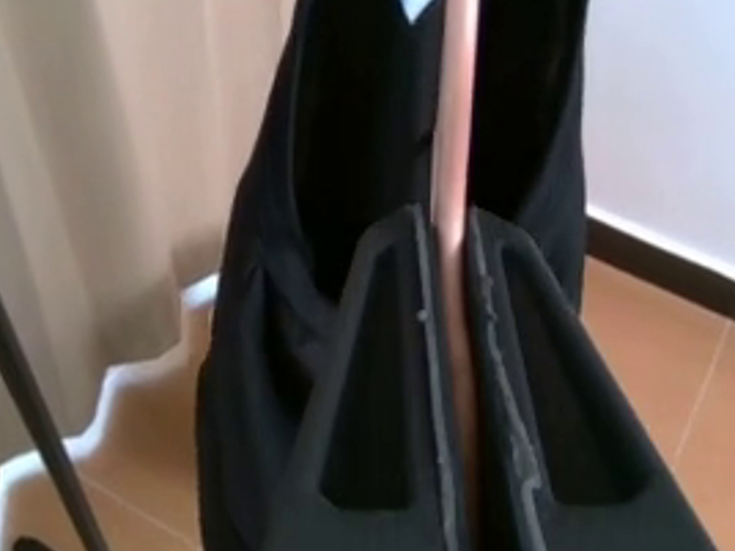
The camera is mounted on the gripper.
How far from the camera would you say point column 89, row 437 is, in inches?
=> 55.4 in
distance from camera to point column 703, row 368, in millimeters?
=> 1525 mm
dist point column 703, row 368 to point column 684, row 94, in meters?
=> 0.471 m
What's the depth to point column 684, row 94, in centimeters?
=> 137.4 cm
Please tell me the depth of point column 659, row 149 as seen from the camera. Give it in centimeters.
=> 145.7 cm
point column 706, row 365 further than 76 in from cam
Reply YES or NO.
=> NO
